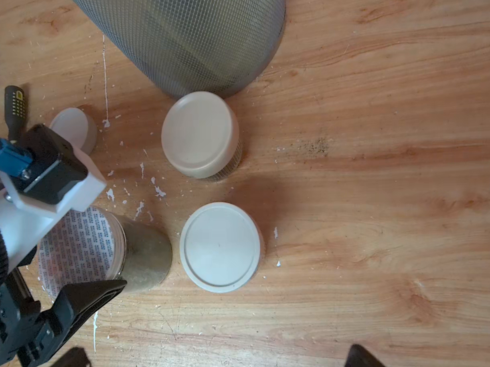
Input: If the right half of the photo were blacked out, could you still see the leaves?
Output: Yes.
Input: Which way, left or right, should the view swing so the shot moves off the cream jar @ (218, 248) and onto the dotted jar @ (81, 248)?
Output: Left.
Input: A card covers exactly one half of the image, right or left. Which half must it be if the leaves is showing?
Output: Right.
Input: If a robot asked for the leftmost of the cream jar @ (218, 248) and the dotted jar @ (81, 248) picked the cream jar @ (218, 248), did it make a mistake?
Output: Yes.
